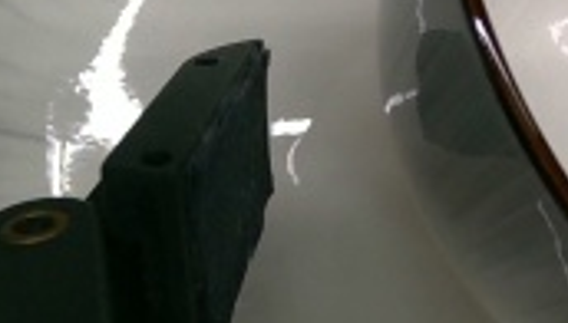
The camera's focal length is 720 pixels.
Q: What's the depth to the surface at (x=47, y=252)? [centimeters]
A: 6.4 cm
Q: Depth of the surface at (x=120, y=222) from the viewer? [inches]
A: 2.7 in
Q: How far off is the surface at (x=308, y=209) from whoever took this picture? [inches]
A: 5.1 in
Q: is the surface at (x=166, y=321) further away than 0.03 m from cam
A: Yes
